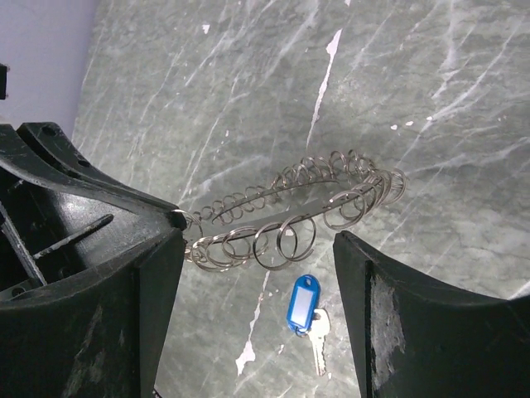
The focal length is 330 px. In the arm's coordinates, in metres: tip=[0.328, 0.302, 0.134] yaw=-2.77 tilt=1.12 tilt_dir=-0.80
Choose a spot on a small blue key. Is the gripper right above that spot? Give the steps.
Small blue key: pixel (306, 290)
Where the gripper would land: (370, 232)
Gap right in the picture ≈ -0.054 m
Gap up in the picture ≈ -0.049 m
Picture right, in the arm's axes = (cos(yaw), sin(yaw)) = (cos(-2.77), sin(-2.77)) = (-0.932, -0.363)
Picture up, in the arm's axes = (-sin(yaw), cos(yaw)) = (0.363, -0.932)
Move = gap right × picture right + gap up × picture up = -0.054 × (-0.932, -0.363) + (-0.049) × (0.363, -0.932) = (0.033, 0.065) m
Goal = tip + move = (0.328, 0.302) + (0.033, 0.065) = (0.361, 0.367) m
Distance to move = √(0.033² + 0.065²) = 0.073 m
Lined up (within 0.02 m)? 0.073 ≥ 0.02, so no
